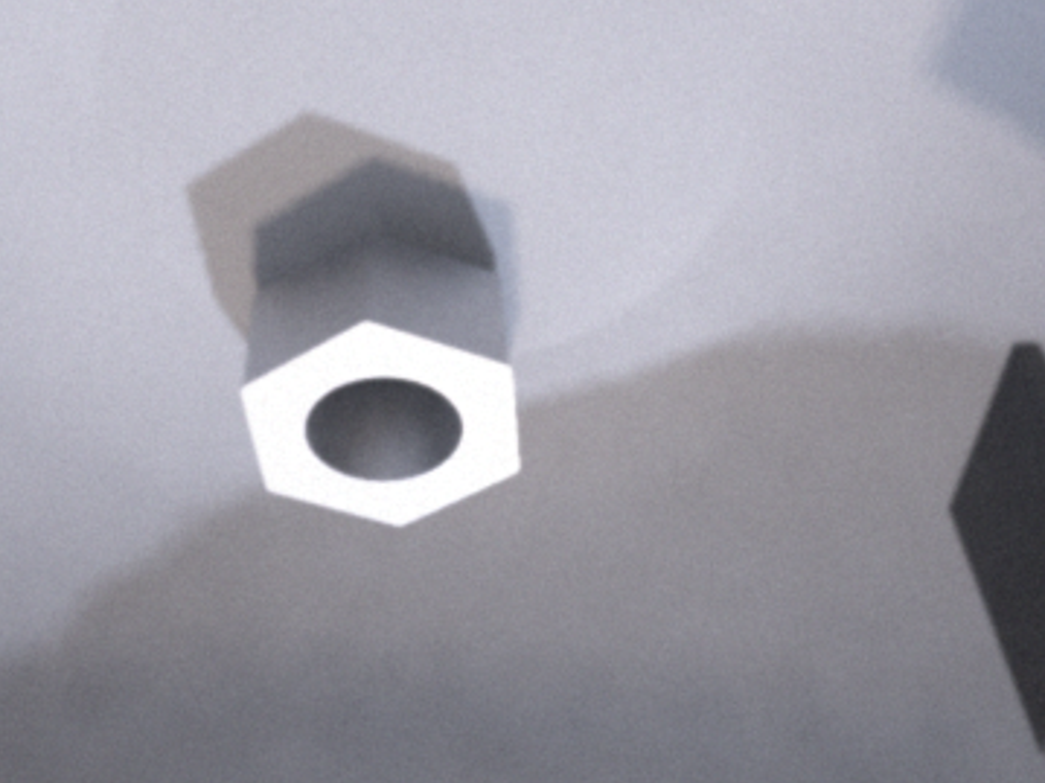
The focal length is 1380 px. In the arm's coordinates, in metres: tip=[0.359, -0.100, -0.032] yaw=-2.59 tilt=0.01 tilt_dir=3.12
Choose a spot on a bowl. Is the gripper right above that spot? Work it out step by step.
Bowl: pixel (478, 10)
Where the gripper would land: (409, 136)
Gap right in the picture ≈ 0.008 m
Gap up in the picture ≈ 0.017 m
Picture right, in the arm's axes = (cos(yaw), sin(yaw)) = (cos(-2.59), sin(-2.59)) = (-0.852, -0.524)
Picture up, in the arm's axes = (-sin(yaw), cos(yaw)) = (0.524, -0.852)
Move = gap right × picture right + gap up × picture up = 0.008 × (-0.852, -0.524) + 0.017 × (0.524, -0.852) = (0.002, -0.019) m
New position = tip + move = (0.359, -0.100) + (0.002, -0.019) = (0.361, -0.119) m
Length of the move = √(0.002² + (-0.019)²) = 0.019 m
Lined up (within 0.02 m)? 0.019 < 0.02, so yes
